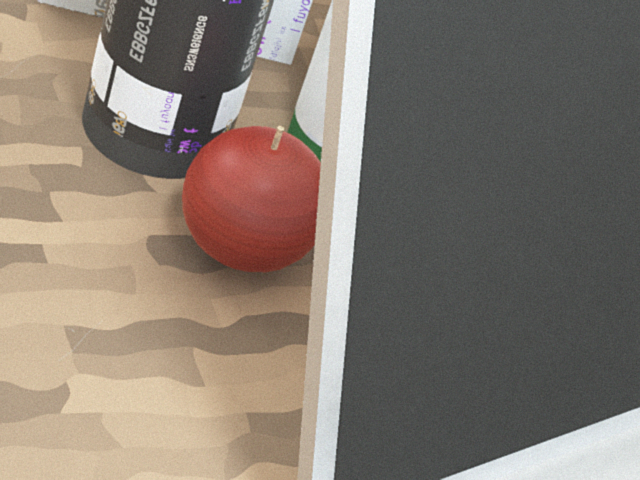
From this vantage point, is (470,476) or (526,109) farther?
(470,476)

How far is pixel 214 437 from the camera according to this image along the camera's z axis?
549 mm

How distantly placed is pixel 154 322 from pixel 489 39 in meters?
0.188

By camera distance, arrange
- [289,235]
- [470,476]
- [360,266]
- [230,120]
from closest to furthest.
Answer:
[360,266]
[470,476]
[289,235]
[230,120]

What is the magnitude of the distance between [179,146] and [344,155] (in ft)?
0.634

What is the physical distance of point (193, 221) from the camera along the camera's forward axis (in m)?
0.594

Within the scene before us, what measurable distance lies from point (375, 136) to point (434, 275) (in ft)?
0.201

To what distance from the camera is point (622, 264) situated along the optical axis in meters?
0.552

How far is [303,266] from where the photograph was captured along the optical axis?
62.9 cm

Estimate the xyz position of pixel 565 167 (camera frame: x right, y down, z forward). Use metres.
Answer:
(0.083, -0.025, 0.513)

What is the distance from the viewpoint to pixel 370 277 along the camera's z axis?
1.566 feet

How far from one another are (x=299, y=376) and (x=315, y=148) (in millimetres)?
126

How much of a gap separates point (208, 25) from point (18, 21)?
0.141 metres

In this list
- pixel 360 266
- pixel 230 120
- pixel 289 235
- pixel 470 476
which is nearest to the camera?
pixel 360 266

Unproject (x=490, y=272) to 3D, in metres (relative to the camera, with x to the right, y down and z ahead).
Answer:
(0.057, 0.011, 0.510)

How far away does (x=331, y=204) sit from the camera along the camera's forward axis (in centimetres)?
45.8

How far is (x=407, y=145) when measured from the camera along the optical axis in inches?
18.31

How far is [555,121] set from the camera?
0.501 meters

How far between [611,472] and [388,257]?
6.12 inches

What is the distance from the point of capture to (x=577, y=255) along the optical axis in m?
0.534

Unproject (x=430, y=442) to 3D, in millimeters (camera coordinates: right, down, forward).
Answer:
(38, 70, 526)

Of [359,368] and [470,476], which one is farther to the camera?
[470,476]

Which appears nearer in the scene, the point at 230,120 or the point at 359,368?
the point at 359,368
